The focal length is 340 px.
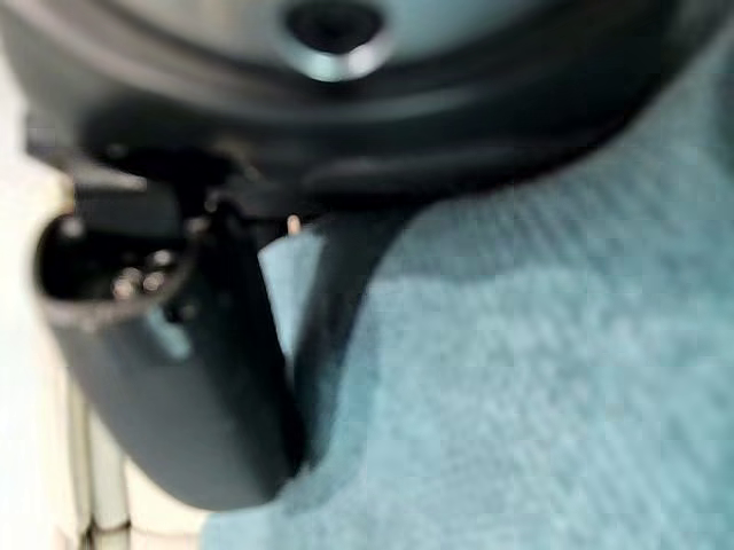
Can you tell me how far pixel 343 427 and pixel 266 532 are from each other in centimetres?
3.7

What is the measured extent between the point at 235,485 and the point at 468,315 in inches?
2.57

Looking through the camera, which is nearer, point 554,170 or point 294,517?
point 554,170

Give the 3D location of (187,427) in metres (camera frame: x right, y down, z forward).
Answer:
(-0.035, 0.028, 0.068)

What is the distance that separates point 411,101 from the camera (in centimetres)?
4.5

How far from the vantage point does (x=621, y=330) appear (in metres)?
0.049

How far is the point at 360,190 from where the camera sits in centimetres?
6.5

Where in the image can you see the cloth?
[539, 379]

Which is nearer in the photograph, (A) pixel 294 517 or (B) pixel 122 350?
(B) pixel 122 350

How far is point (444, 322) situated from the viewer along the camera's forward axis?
6.8 centimetres

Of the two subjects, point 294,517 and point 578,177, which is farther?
point 294,517

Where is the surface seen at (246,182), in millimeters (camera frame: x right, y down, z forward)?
(-21, -18, 61)

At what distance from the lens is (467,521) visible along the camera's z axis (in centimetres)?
6.3

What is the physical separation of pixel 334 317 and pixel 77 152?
55 mm

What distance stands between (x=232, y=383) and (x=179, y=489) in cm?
3.4

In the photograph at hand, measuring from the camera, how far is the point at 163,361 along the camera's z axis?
0.193 feet

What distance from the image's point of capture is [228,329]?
64mm

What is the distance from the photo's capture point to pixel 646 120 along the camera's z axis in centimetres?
4.9
